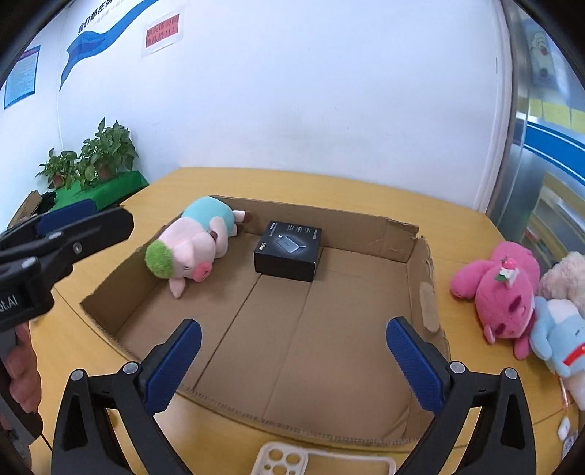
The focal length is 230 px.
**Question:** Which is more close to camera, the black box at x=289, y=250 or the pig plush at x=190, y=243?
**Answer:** pig plush

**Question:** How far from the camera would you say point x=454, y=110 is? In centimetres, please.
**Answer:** 50.1

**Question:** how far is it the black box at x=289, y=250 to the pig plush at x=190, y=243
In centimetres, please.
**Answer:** 14.6

